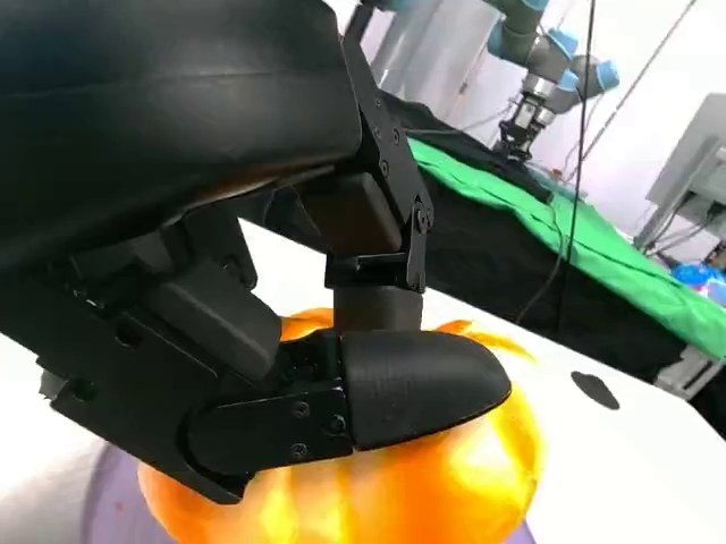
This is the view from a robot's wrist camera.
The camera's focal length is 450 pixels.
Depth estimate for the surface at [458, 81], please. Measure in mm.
1719 mm.
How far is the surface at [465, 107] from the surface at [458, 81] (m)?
0.104 m.
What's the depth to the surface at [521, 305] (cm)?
73.8 cm.
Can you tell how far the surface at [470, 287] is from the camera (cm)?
73.4 cm.
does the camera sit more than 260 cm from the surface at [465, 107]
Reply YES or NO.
NO.
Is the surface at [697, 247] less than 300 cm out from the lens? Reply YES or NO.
YES.
